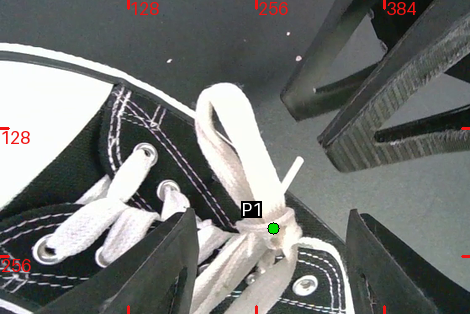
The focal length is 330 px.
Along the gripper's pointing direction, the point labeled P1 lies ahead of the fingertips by 0.4 inches.
